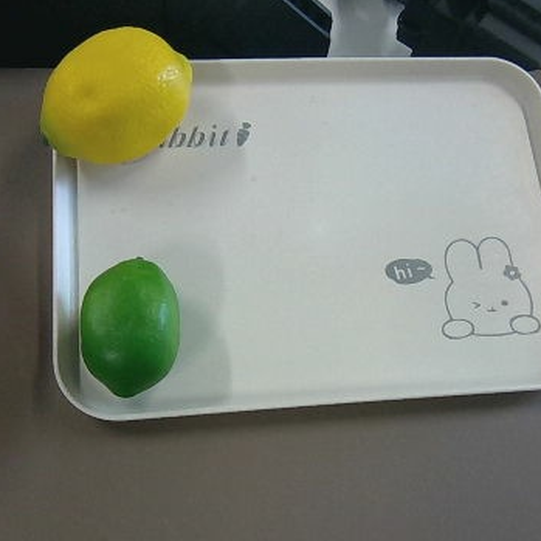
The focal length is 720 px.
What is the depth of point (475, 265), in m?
0.434
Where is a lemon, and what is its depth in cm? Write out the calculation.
Position in the image: (115, 101)
Endpoints: (62, 153), (167, 42)
Size in the image = √((167 − 62)² + (153 − 42)²) = 153 px
Actual size ≈ 8.5 cm
Depth = focal length × actual size / size in the image = 720 × 8.5 / 153 = 40.0 cm
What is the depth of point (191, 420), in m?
0.389
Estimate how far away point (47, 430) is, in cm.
38.0
